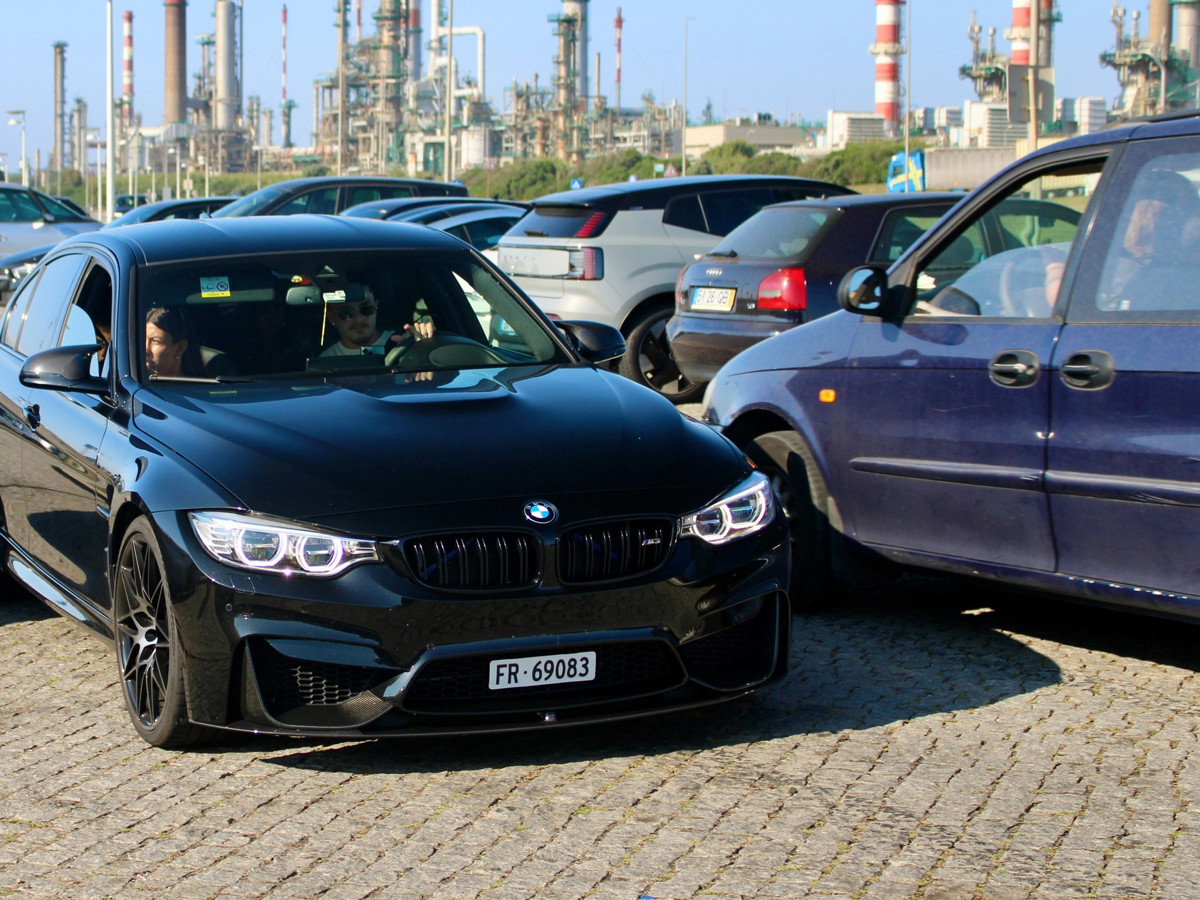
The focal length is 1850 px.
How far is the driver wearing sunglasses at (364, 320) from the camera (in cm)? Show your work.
Edges: (332, 324), (417, 324)
True size ~ 28.4 cm
Apparent size = 417 - 332 = 85 px
Depth = focal length * true size / apparent size = 1850 * 28.4 / 85 = 618.1 cm
